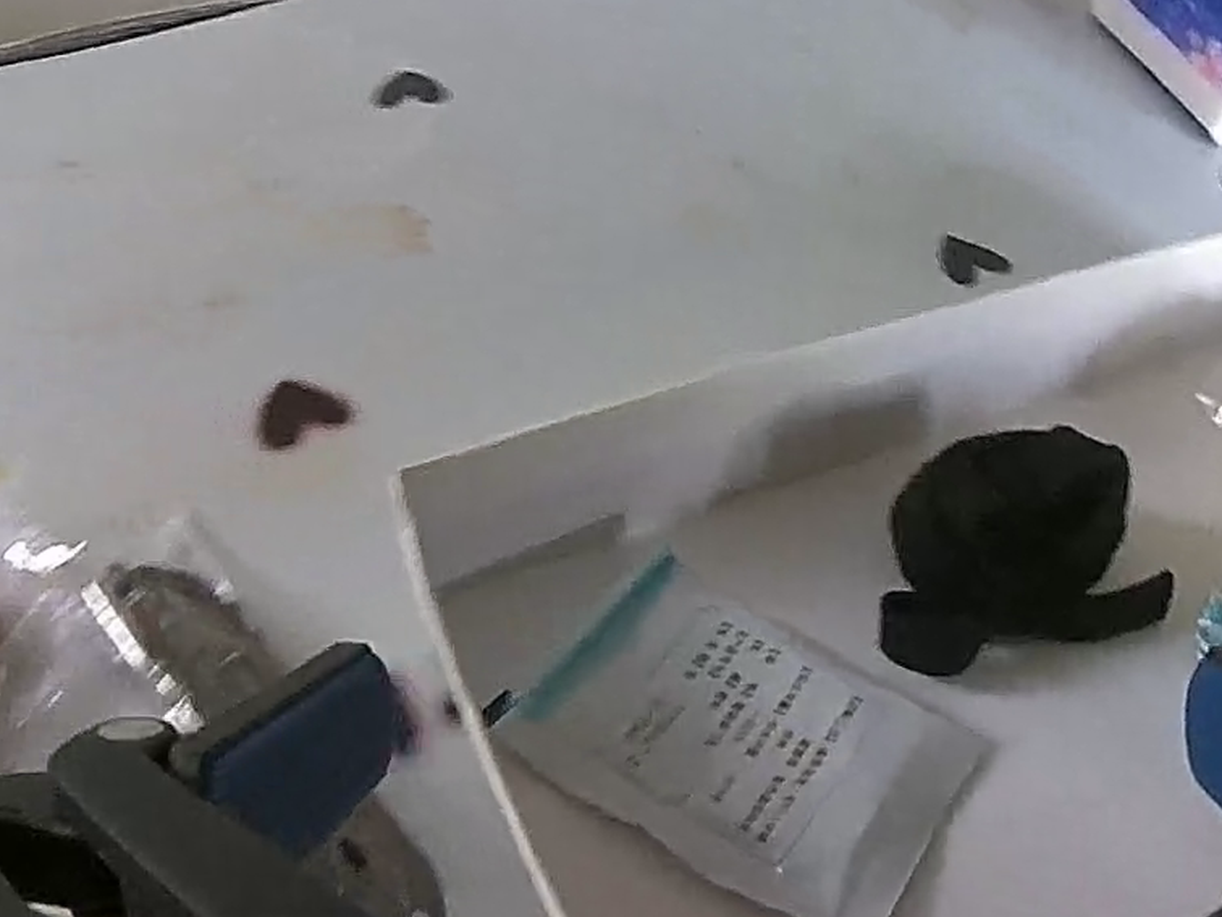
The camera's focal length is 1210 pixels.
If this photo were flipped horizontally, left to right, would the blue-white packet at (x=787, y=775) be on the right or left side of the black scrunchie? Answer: right
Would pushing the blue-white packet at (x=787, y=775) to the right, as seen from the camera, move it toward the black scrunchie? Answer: yes
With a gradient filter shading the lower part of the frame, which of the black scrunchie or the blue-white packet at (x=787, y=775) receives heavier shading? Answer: the blue-white packet
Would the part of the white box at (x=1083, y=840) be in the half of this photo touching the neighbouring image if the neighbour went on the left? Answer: no
